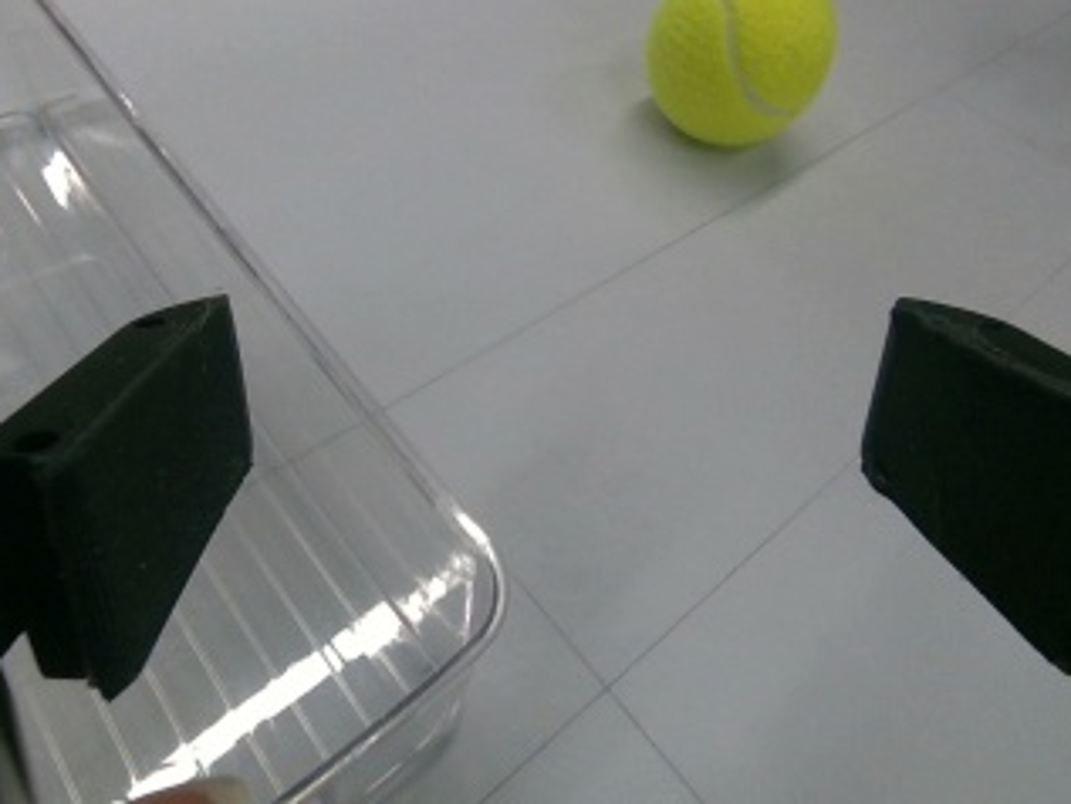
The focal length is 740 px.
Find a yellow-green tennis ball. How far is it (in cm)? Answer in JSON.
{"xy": [741, 45], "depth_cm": 24.3}
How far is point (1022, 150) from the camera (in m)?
0.315
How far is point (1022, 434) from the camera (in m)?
0.073
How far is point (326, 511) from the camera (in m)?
0.181
